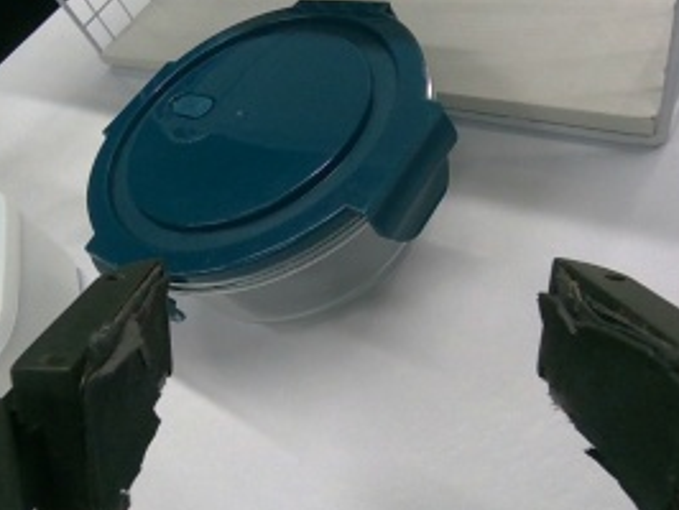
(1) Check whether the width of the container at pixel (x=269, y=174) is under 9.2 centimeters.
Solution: nope
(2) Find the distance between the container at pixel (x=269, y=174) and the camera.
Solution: About 19.5 centimeters from the camera.
